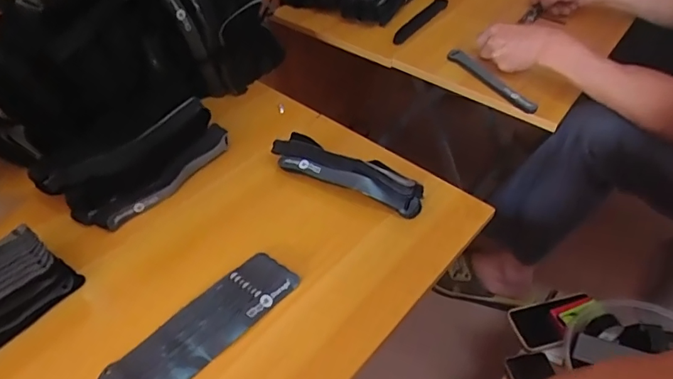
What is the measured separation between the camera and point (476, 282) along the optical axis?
1029 mm

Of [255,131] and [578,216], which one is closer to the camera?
[255,131]

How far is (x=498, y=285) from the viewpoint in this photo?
1.03m

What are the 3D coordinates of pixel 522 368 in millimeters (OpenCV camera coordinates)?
(306, 294, 776)

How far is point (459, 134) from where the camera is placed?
1254mm

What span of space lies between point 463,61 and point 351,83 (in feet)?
1.41

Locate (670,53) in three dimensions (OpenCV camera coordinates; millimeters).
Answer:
(668, -274, 943)

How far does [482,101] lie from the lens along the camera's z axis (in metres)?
0.77

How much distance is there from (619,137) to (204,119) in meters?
0.61

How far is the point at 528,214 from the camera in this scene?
33.21 inches

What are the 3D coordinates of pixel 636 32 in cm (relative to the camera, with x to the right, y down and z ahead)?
(58.3, -30.5, 91.6)

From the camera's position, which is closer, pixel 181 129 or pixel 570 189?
pixel 181 129

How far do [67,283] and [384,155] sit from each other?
41.6cm

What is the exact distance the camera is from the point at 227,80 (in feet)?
2.42

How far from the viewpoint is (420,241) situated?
559mm

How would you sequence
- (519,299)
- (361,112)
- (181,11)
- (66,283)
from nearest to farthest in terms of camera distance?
(66,283) < (181,11) < (519,299) < (361,112)

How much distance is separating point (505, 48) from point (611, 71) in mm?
160

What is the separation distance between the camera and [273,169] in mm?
630

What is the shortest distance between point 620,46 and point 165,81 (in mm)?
849

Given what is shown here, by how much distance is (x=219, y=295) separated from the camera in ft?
1.62

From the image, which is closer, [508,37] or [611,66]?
[611,66]

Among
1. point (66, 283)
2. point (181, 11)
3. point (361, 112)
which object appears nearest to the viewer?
point (66, 283)

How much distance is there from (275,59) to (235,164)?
246 mm
